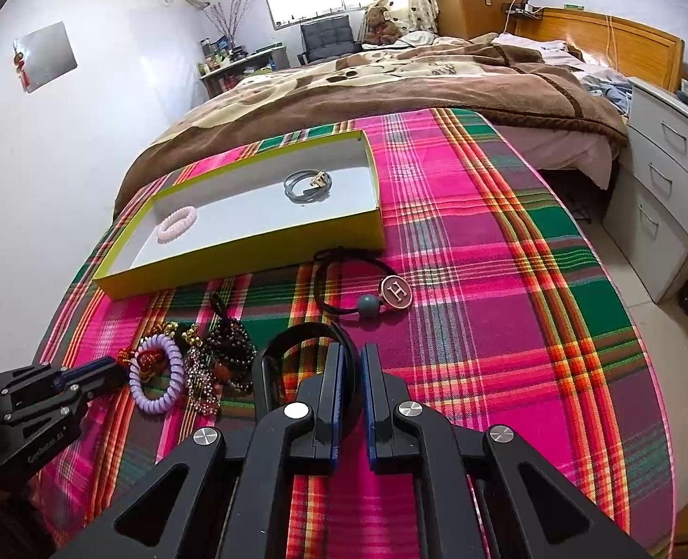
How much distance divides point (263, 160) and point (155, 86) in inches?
85.99

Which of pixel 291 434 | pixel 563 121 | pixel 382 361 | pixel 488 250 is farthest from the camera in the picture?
pixel 563 121

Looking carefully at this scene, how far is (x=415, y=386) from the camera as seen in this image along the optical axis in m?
0.131

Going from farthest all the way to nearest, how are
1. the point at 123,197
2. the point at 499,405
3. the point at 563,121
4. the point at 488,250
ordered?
the point at 123,197, the point at 563,121, the point at 488,250, the point at 499,405

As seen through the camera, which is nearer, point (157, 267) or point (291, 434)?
point (291, 434)

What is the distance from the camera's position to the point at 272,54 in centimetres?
202.1

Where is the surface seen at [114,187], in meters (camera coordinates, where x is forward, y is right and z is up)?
(1.272, -1.348, 0.532)

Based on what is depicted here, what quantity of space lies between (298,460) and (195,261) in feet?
0.573

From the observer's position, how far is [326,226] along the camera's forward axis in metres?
0.179

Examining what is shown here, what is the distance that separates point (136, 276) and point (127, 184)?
0.813 meters

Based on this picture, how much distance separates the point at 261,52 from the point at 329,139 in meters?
2.569

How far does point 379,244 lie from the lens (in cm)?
19.0

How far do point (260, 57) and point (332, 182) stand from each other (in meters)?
2.715

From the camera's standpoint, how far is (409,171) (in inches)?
10.20

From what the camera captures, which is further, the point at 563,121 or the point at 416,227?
the point at 563,121

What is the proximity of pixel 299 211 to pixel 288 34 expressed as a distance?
2.960m

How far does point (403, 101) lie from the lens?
0.621m

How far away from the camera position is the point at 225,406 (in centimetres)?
14.3

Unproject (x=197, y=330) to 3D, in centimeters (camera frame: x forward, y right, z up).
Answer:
(18.3, -10.1, -3.5)

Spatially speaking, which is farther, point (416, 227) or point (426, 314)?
point (416, 227)

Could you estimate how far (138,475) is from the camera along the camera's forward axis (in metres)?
0.116

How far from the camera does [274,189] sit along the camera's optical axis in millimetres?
286

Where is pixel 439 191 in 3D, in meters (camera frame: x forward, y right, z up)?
(0.227, 0.079, 0.073)
